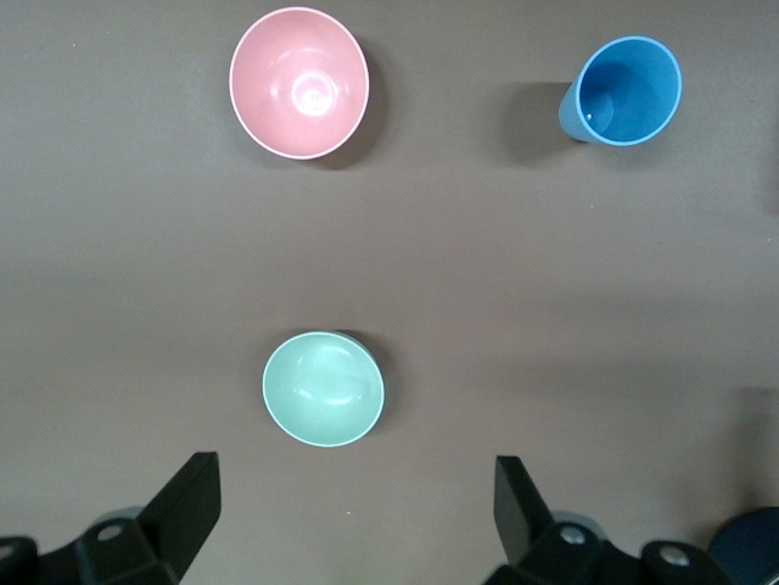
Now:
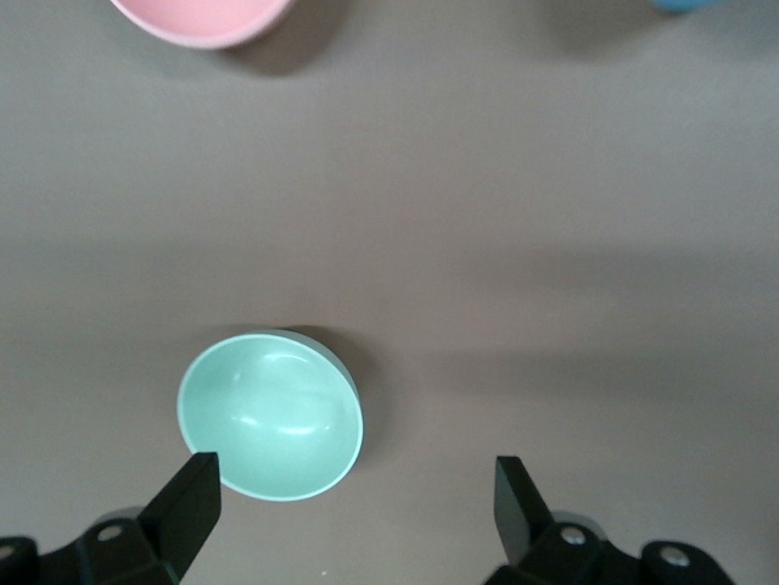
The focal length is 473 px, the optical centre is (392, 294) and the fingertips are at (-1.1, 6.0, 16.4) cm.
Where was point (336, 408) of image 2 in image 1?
[365, 388]
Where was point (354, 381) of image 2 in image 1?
[378, 370]
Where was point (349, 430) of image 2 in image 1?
[373, 402]
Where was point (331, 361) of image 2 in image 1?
[365, 352]
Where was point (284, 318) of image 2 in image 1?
[332, 325]
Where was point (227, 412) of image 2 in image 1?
[290, 386]
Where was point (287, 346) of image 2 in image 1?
[334, 343]
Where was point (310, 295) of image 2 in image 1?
[351, 309]
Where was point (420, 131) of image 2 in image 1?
[427, 205]
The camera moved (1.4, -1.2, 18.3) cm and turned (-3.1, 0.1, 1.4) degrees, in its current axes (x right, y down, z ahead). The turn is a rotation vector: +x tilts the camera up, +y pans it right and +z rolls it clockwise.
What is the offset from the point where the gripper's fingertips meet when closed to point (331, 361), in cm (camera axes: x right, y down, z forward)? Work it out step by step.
In image 1: (365, 352)
Lens distortion: small
With the camera's turn undone = (365, 352) rotated by (3.1, -0.1, -1.4) degrees = (365, 327)
Disparity in x = 365 − 331 = 34 px
Pixels from centre = 365 − 392 = -27 px
Depth = (focal length × move right − pixels from centre × move ahead) / disparity = (473 × 1.4 − (-27) × 18.3) / 34 = (662.2 − (-494.1)) / 34 = 1156.3 / 34 = 34.0 cm
Right of the camera = (x − centre x) × depth / focal length = (331 − 392) × 34.0 / 473 = -4.4 cm
Down from the camera = (y − centre y) × depth / focal length = (361 − 294) × 34.0 / 473 = 4.8 cm
Offset = (right, down, depth) − fingertips = (-4.4, 4.8, 34.0) − (-1.1, 6.0, 16.4) = (-3.3, -1.2, 17.6) cm
Would closing now pinch that exact spot? no
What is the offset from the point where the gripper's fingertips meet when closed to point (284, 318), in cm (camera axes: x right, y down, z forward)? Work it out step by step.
In image 1: (332, 325)
Lens distortion: small
With the camera's turn undone = (332, 325) rotated by (3.1, -0.1, -1.4) degrees = (332, 301)
Disparity in x = 332 − 284 = 48 px
Pixels from centre = 332 − 392 = -60 px
Depth = (focal length × move right − pixels from centre × move ahead) / disparity = (473 × 1.4 − (-60) × 18.3) / 48 = (662.2 − (-1098)) / 48 = 1760.2 / 48 = 36.7 cm
Right of the camera = (x − centre x) × depth / focal length = (284 − 392) × 36.7 / 473 = -8.4 cm
Down from the camera = (y − centre y) × depth / focal length = (318 − 294) × 36.7 / 473 = 1.9 cm
Offset = (right, down, depth) − fingertips = (-8.4, 1.9, 36.7) − (-1.1, 6.0, 16.4) = (-7.3, -4.1, 20.3) cm
Would closing now pinch that exact spot? no
